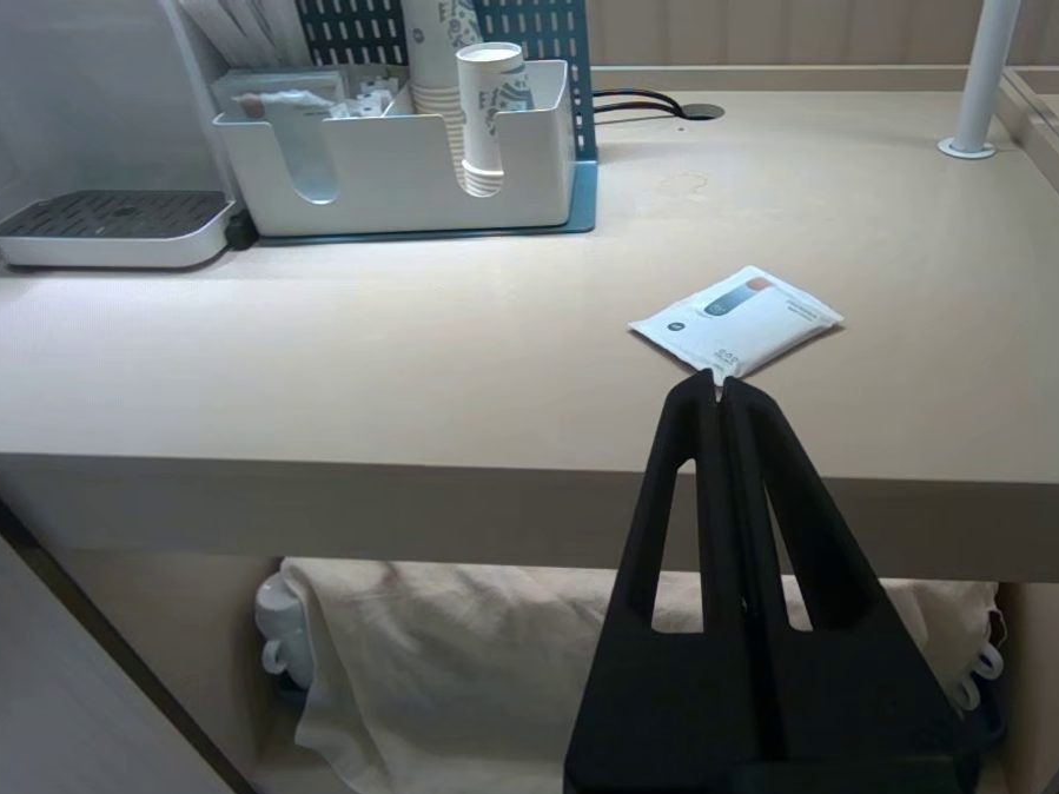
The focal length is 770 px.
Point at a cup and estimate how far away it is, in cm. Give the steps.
Pixel: (491, 63)
Edge pixels: (463, 108), (534, 103)
Size in the image = sqrt((534 - 463)^2 + (108 - 103)^2) = 71 px
True size: about 5.6 cm
Distance from the camera = focal length * true size / size in the image = 770 * 5.6 / 71 = 60.7 cm
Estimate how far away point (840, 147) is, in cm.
80.1
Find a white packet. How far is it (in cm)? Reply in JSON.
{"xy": [727, 328], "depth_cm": 54.5}
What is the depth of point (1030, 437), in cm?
46.0
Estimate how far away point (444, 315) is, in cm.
57.8
